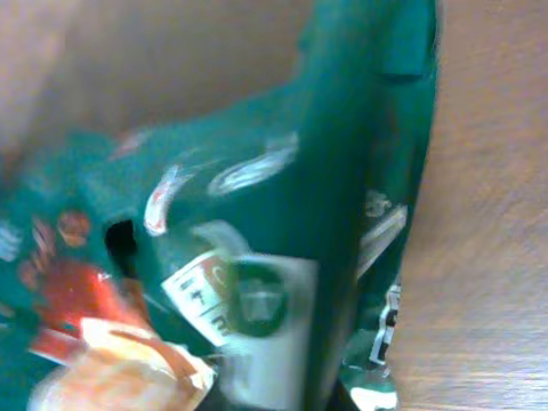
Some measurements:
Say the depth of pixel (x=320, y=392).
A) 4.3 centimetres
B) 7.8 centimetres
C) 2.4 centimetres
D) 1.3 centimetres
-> B) 7.8 centimetres
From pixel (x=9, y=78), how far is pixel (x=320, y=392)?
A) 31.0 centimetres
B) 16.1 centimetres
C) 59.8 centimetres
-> A) 31.0 centimetres
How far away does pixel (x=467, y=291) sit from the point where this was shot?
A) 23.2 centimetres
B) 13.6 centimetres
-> B) 13.6 centimetres
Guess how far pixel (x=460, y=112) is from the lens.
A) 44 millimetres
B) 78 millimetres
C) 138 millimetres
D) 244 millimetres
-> C) 138 millimetres
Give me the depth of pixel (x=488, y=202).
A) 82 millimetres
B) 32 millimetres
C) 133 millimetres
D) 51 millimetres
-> C) 133 millimetres
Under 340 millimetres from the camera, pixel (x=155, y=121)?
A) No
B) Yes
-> B) Yes
